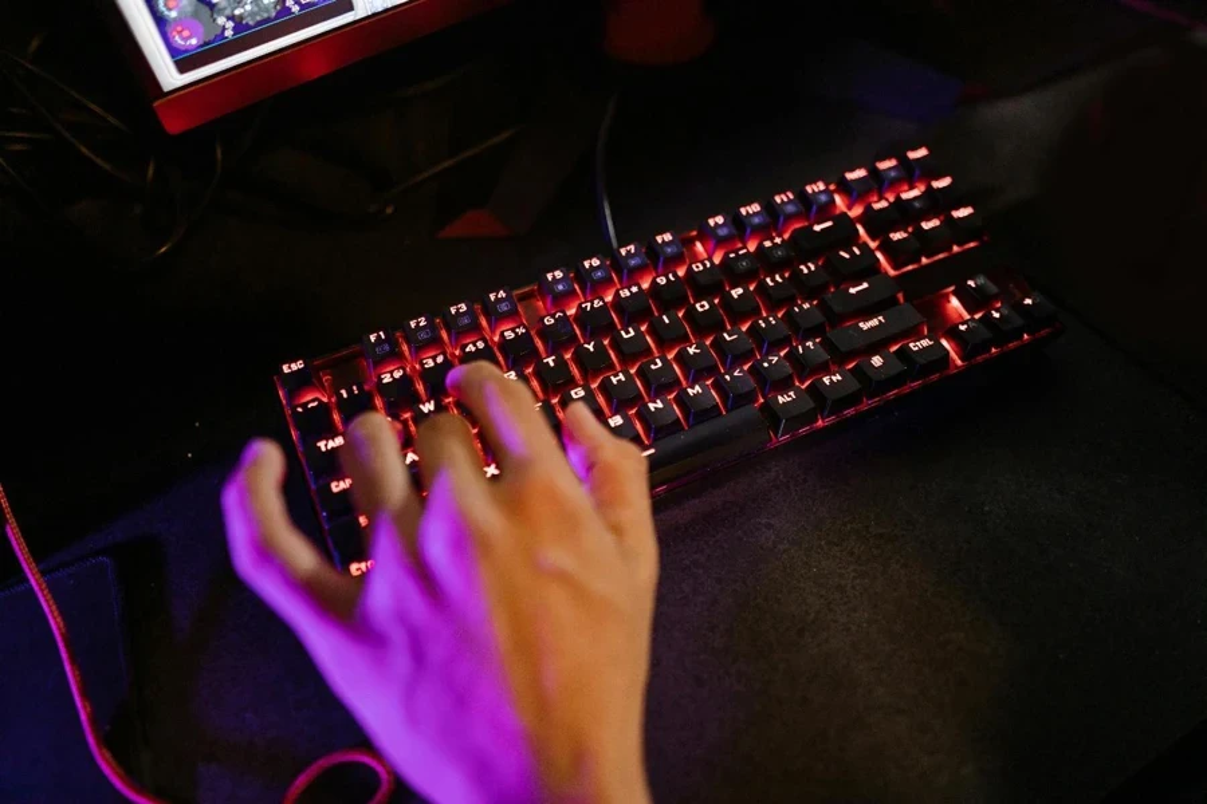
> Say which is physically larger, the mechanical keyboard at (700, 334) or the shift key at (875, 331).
mechanical keyboard
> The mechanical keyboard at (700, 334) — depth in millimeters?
517
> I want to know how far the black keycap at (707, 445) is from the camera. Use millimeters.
480
